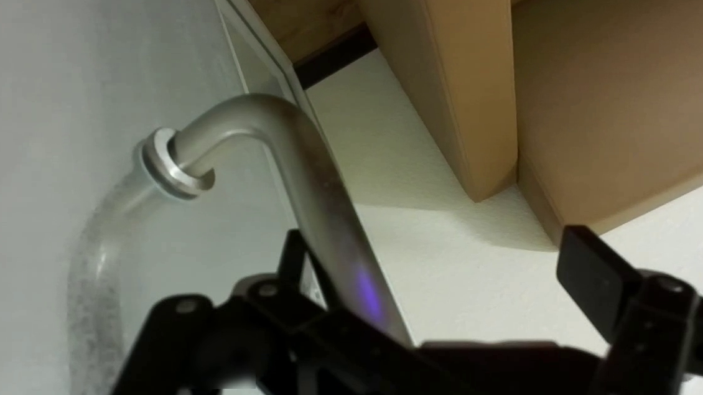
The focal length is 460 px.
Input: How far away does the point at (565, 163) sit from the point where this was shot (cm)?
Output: approx. 76.3 cm
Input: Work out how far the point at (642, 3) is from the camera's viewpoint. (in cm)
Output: approx. 79.5 cm
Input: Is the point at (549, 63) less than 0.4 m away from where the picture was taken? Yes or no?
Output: no
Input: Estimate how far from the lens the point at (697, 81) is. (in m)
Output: approx. 0.741 m
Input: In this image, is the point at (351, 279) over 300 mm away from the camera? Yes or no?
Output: no
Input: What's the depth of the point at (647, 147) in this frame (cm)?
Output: approx. 73.7 cm
